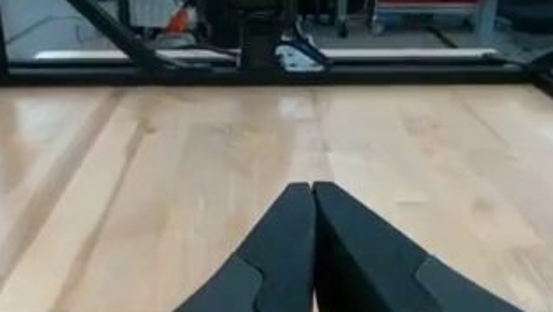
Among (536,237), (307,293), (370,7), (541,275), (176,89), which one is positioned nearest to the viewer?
(307,293)

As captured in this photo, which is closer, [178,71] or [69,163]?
[69,163]

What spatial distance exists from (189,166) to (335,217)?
44.9 cm

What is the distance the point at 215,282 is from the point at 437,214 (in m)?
0.413

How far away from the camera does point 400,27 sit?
14.597ft

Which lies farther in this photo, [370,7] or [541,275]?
[370,7]

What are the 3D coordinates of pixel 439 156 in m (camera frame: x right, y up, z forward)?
(0.155, 0.001, 0.555)

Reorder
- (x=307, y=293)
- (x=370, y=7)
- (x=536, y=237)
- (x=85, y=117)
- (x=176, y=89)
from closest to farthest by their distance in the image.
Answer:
(x=307, y=293) < (x=536, y=237) < (x=85, y=117) < (x=176, y=89) < (x=370, y=7)

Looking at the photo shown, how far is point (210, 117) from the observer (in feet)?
2.104

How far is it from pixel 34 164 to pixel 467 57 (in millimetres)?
590

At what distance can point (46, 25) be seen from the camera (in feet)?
14.338

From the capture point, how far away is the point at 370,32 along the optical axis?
4.342m

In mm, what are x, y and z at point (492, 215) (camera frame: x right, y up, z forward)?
(167, -45, 457)

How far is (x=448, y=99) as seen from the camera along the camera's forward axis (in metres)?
0.704

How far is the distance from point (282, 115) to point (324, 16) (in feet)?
13.038

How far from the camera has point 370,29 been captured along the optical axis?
4.345m

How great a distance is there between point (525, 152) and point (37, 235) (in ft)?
1.472

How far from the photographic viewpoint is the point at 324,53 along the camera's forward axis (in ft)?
2.526

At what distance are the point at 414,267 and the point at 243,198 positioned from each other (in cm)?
40.7

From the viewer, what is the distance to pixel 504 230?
439 millimetres

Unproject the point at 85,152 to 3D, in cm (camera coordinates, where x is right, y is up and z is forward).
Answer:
(-18.9, 0.4, 55.5)

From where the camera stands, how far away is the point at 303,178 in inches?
20.08

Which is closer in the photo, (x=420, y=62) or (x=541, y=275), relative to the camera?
(x=541, y=275)
